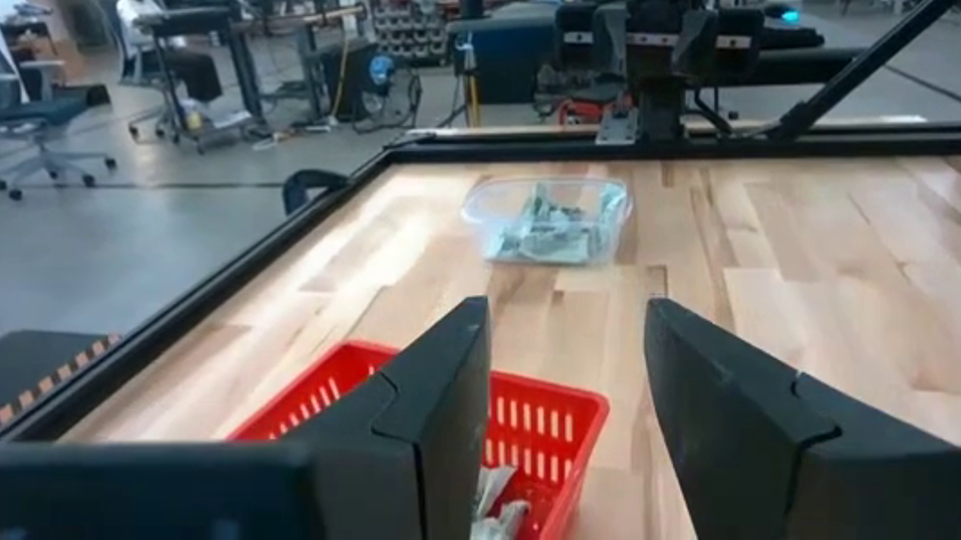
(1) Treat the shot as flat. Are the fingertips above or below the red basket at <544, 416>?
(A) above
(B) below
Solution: A
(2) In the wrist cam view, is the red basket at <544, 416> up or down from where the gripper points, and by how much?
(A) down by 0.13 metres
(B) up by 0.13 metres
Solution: A
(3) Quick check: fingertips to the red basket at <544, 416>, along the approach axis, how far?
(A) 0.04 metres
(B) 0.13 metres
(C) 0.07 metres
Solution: B
